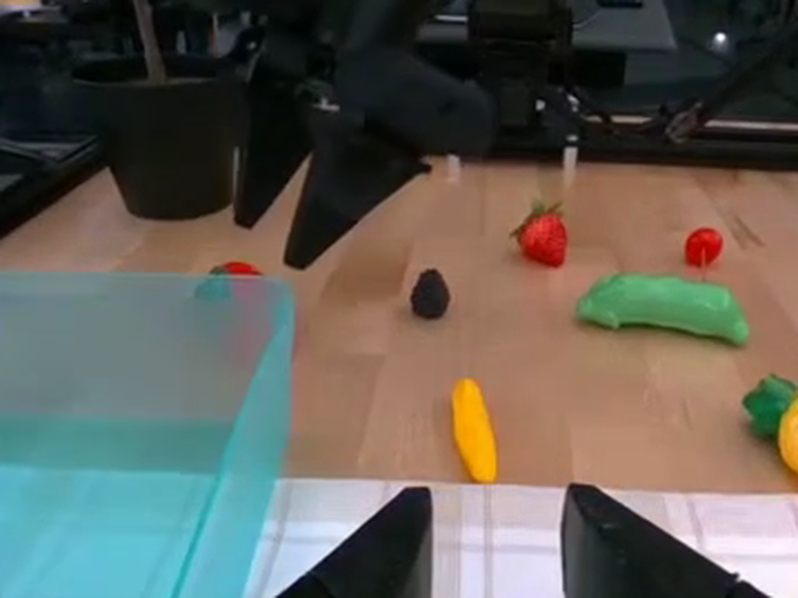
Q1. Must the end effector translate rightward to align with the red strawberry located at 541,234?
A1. yes

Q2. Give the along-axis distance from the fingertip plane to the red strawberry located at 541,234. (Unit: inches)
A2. 15.5 inches

